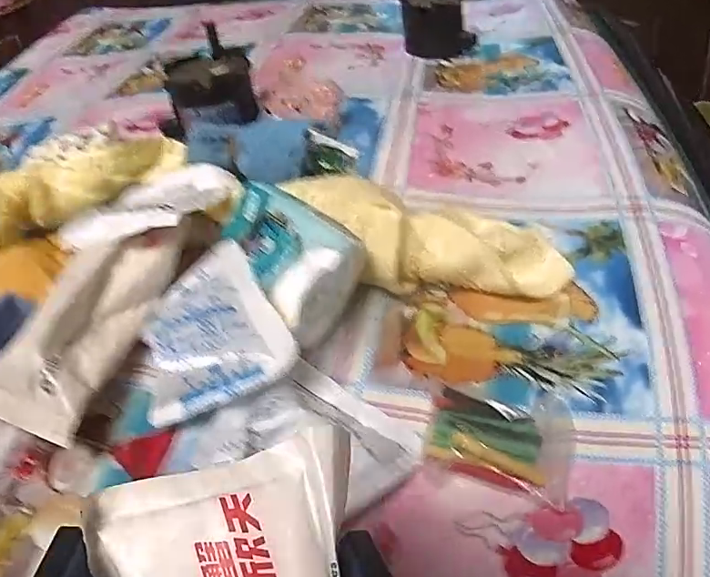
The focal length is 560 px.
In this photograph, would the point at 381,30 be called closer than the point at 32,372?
No

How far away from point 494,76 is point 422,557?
39.9 cm

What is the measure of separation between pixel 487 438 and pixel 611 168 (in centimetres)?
21.1

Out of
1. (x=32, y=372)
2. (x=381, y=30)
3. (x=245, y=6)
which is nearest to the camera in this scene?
(x=32, y=372)

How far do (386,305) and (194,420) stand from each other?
0.10m

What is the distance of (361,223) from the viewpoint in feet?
0.83

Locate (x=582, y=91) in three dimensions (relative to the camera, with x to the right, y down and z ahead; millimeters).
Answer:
(187, -160, 405)

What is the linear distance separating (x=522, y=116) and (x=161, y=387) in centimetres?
32.2

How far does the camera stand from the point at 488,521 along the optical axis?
18.7 cm

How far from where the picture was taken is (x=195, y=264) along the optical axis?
0.899 ft

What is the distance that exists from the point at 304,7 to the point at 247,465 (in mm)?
654

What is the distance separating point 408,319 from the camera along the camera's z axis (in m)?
0.26

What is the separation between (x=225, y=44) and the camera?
0.56 metres

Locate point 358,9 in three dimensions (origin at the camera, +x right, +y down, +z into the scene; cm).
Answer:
(2.2, -33.7, 62.2)

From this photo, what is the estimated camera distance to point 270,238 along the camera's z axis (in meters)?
0.26

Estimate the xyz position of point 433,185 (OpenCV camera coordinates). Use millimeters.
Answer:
(50, -64, 340)

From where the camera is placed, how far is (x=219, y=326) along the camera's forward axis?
8.78 inches

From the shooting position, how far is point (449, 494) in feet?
0.64

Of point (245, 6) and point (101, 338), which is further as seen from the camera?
point (245, 6)

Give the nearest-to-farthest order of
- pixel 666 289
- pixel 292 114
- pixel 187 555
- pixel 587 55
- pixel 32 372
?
pixel 187 555 → pixel 32 372 → pixel 666 289 → pixel 292 114 → pixel 587 55

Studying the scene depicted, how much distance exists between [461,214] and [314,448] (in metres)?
0.19

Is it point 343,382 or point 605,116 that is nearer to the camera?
point 343,382

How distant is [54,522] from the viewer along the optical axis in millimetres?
186
